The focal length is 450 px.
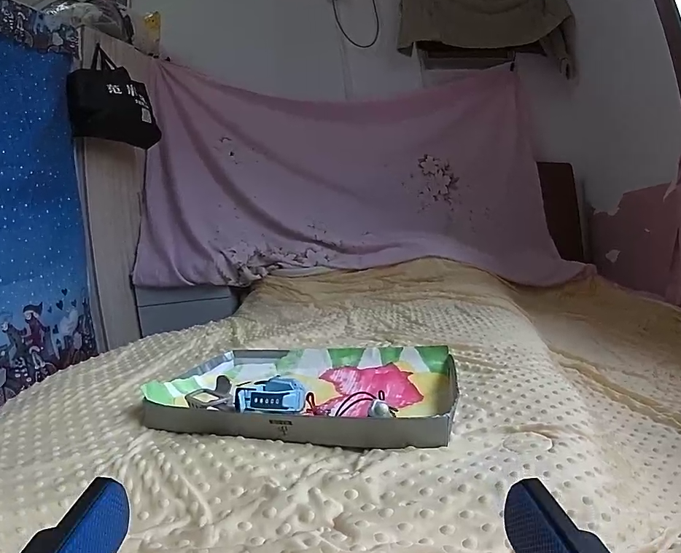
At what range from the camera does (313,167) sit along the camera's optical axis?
193.4 cm

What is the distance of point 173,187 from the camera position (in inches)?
70.57

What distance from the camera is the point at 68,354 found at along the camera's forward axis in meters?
1.156

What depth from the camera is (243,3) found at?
2.008 metres

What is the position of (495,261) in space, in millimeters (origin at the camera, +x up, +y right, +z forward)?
(69, 563, 1573)

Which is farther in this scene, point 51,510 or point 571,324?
point 571,324

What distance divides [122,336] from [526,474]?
161.9 cm

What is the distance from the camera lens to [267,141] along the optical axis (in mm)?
1954

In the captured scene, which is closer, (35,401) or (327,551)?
(327,551)

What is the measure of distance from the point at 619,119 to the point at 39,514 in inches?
75.31

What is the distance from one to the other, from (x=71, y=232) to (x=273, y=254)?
740mm

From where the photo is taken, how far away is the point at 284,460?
38.7 centimetres

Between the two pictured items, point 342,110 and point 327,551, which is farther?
point 342,110

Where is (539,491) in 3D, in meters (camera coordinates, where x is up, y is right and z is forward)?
(-0.049, 0.049, 0.091)

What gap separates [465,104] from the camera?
1895 mm

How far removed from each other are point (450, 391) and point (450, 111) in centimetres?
169.6

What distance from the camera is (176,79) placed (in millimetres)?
1967
